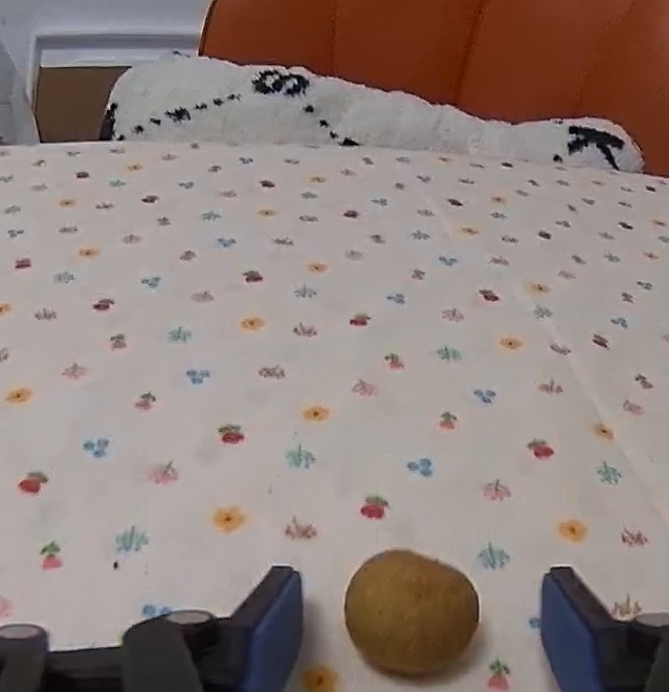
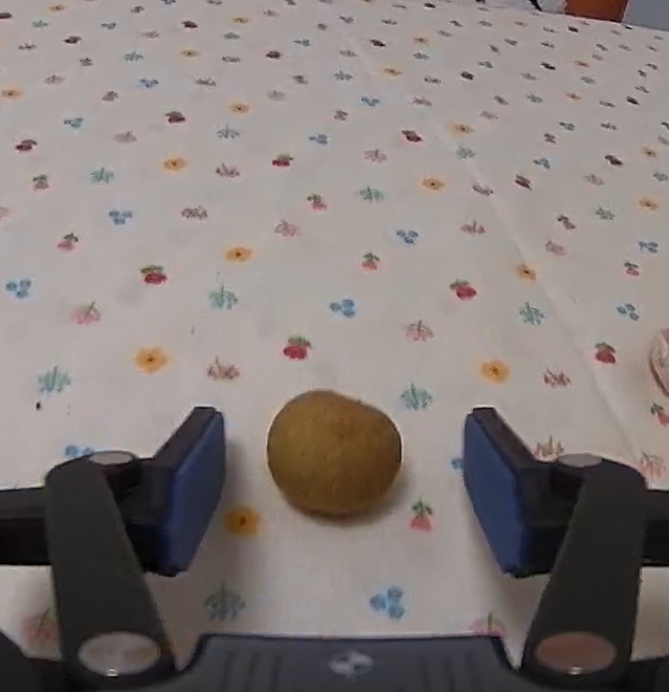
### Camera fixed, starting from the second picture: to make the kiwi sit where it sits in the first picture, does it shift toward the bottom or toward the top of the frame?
Toward the bottom.

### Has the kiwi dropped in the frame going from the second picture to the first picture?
Yes.

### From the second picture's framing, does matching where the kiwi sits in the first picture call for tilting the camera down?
No.

